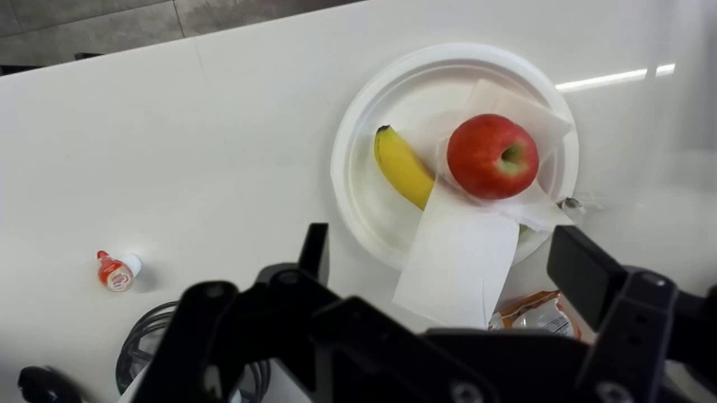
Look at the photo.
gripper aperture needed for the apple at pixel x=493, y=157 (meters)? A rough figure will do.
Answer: 0.07 meters
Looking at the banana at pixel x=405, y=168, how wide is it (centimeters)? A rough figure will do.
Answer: 3 centimeters
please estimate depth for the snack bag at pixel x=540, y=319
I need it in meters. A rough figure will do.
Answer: 0.39 meters
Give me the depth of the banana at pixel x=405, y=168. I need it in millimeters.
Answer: 365 millimeters
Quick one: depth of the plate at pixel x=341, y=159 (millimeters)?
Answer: 380 millimeters
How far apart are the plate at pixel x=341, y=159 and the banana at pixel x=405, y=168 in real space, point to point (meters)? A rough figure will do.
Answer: 0.06 meters
